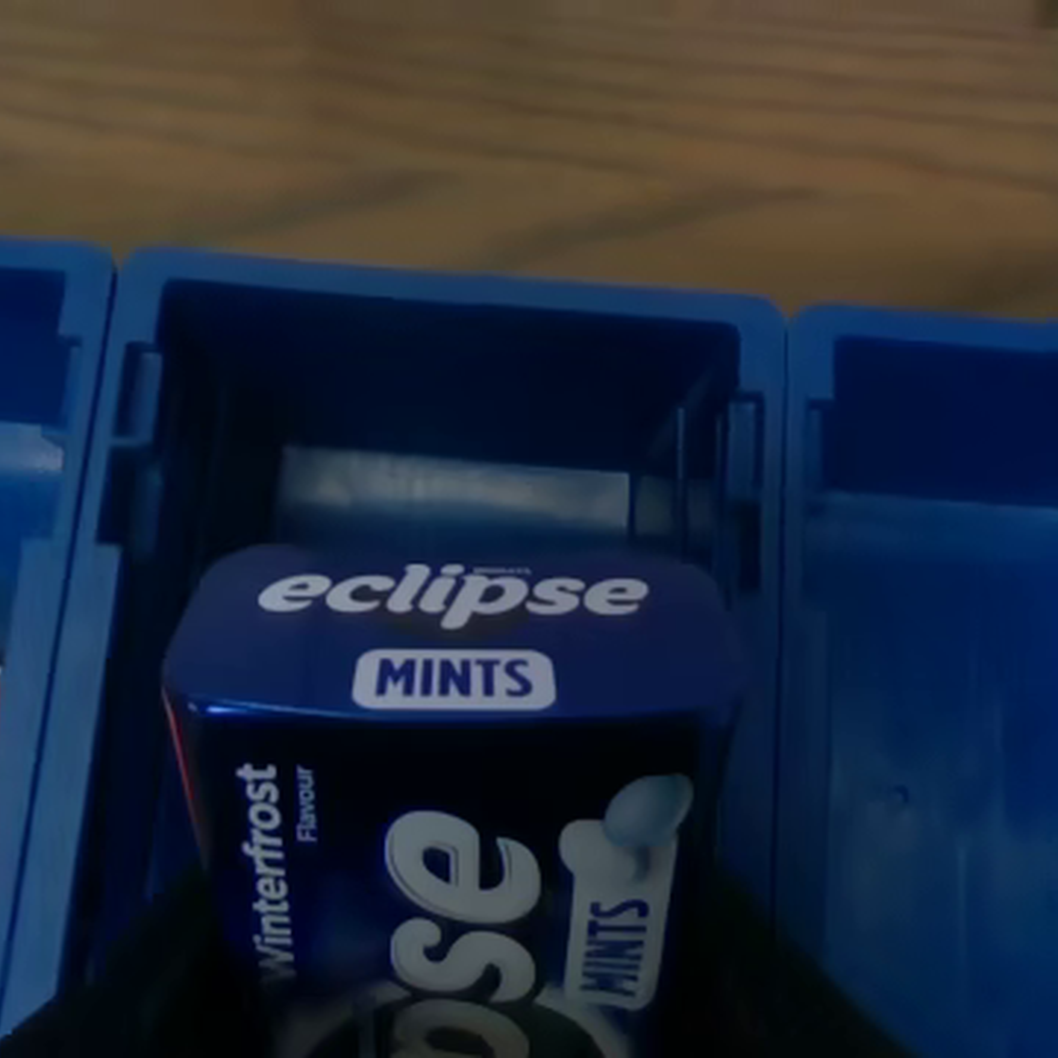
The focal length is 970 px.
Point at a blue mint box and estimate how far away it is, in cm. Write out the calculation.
Location: (454, 721)
Edges: (195, 802), (697, 802)
Size in the image = 697 - 195 = 502 px
Actual size ≈ 3.2 cm
Distance = focal length × actual size / size in the image = 970 × 3.2 / 502 = 6.2 cm
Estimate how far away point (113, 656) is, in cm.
13.2
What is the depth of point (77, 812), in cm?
12.6
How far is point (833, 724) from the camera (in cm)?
20.7
